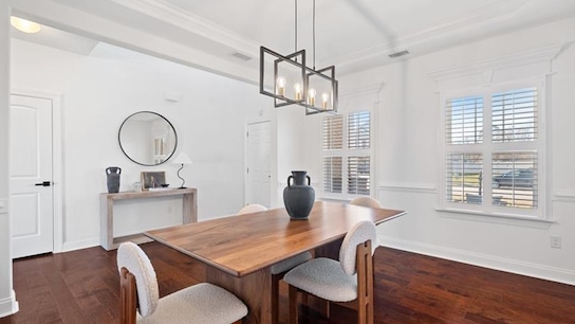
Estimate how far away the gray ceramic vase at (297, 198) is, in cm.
224.4
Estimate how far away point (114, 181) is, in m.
4.043
